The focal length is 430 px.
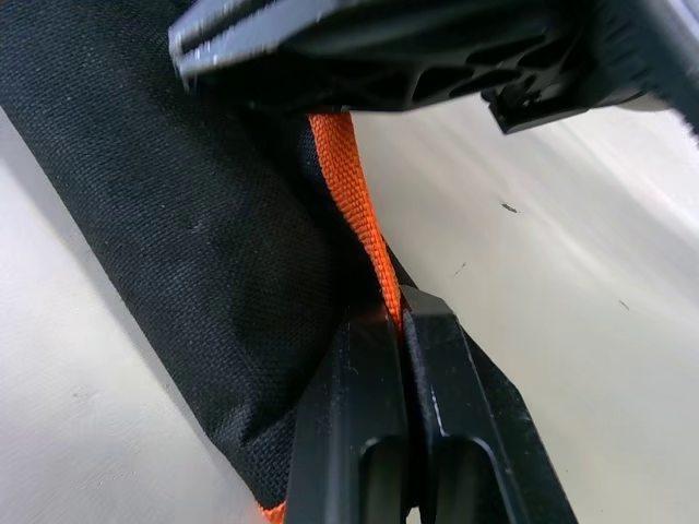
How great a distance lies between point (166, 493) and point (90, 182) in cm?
6.3

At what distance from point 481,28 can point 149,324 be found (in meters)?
0.077

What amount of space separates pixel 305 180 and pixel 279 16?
0.125ft

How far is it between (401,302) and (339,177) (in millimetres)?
28

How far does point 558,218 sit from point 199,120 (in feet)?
0.478

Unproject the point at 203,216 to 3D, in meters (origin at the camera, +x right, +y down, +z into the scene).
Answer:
(-0.027, -0.008, 0.081)

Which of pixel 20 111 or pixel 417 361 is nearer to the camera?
pixel 417 361

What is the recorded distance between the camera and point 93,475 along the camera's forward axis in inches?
3.17

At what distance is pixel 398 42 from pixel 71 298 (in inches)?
3.31

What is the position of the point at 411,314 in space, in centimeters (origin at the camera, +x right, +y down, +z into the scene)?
(1.0, 0.9, 7.3)

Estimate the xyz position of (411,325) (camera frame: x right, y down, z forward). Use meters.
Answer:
(0.010, 0.011, 0.070)

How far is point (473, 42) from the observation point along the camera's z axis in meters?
0.064

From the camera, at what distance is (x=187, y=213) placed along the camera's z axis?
0.080 meters

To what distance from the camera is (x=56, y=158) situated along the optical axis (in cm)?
8.7

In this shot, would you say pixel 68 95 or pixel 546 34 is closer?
pixel 546 34

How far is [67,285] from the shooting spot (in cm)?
9.3

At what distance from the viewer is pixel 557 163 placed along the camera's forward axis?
0.611 feet

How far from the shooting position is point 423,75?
2.80 inches

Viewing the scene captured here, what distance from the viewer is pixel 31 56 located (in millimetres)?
88

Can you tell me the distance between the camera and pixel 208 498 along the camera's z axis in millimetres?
84
